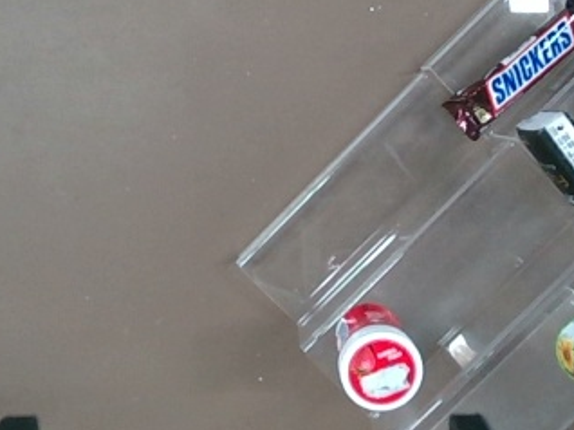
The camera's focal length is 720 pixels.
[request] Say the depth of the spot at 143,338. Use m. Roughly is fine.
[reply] 0.64 m
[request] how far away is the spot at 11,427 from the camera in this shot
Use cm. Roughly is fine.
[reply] 13 cm
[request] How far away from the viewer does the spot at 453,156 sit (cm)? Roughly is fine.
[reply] 61 cm
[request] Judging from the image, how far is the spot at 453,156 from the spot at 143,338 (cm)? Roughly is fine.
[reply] 31 cm
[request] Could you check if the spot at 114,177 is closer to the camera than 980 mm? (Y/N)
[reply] Y
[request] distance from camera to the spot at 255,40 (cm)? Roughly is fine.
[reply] 60 cm
